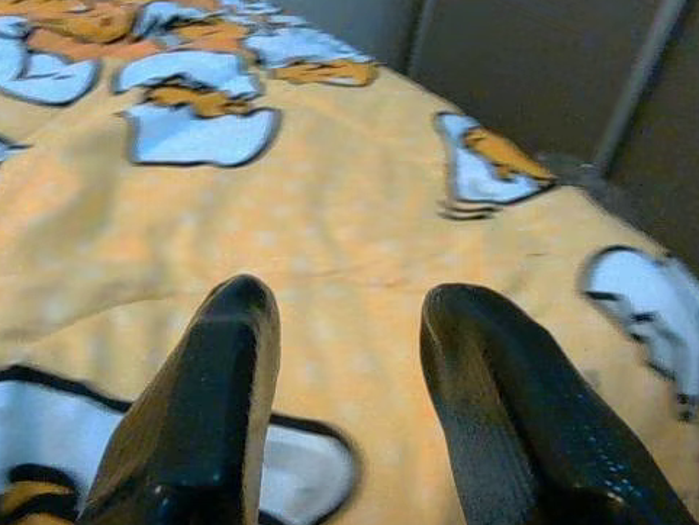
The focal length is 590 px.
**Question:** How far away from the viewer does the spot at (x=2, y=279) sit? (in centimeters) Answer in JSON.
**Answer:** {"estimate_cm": 23.9}

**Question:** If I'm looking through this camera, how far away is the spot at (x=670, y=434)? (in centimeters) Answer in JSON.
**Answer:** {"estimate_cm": 34.0}

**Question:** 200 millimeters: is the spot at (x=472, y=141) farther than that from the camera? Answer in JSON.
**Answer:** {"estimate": true}

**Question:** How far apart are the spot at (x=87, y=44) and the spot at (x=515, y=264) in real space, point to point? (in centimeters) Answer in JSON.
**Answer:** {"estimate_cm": 44.9}

